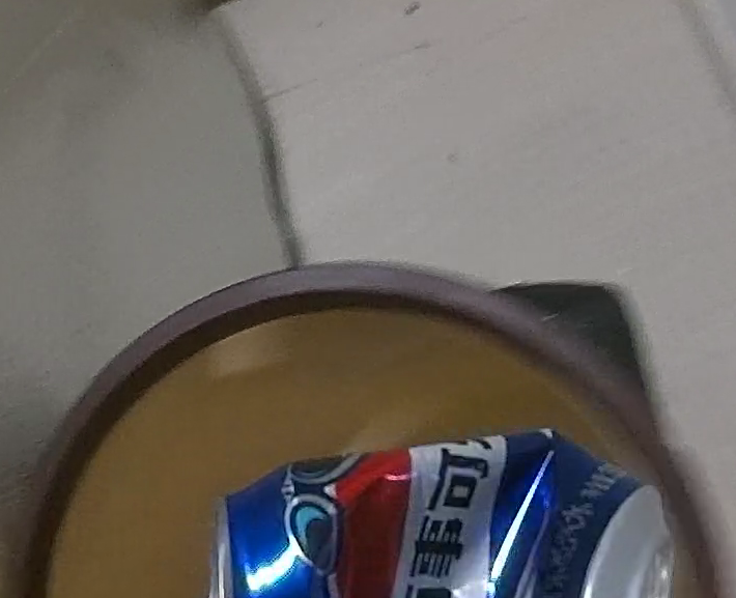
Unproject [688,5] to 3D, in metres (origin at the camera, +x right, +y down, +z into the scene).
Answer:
(0.363, -0.359, 0.810)

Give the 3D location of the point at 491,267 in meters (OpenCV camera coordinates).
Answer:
(0.129, -0.034, 0.807)

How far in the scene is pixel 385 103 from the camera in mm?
907

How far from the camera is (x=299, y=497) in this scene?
12.4 centimetres

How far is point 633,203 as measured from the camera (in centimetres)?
78.8

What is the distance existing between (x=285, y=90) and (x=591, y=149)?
0.38 meters

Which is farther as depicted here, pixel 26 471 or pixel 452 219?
pixel 452 219

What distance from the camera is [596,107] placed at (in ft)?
2.73

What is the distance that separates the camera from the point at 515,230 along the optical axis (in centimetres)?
81.3

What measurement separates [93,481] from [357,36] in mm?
801

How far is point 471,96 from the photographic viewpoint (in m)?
0.88

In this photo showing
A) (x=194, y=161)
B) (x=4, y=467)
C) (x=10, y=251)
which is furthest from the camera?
(x=194, y=161)

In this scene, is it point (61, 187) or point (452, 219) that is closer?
point (61, 187)

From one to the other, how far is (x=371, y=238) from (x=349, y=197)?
0.196 ft

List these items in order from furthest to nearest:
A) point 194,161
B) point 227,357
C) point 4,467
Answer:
point 194,161 > point 4,467 > point 227,357

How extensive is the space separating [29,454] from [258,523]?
11.06 inches

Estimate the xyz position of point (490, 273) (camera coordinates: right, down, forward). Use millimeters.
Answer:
(128, -28, 805)

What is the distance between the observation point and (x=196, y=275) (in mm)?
609

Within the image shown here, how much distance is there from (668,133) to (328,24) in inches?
17.71

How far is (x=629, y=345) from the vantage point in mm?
507

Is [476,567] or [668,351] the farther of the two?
[668,351]

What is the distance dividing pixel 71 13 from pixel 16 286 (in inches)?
9.97

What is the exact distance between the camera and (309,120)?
0.93 meters
